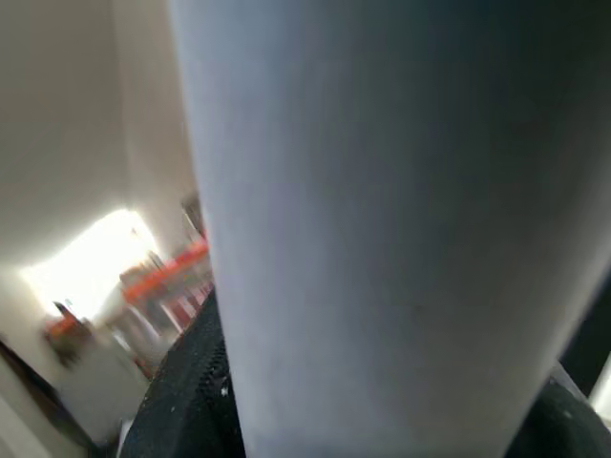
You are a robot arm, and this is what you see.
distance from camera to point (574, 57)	3.7 cm.
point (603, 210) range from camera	4.6 cm.
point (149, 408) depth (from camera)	6.1 cm.
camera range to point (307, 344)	5.4 cm.
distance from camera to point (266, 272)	5.2 cm.
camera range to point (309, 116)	4.1 cm.
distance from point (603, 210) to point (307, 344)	4.1 cm.
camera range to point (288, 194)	4.6 cm.
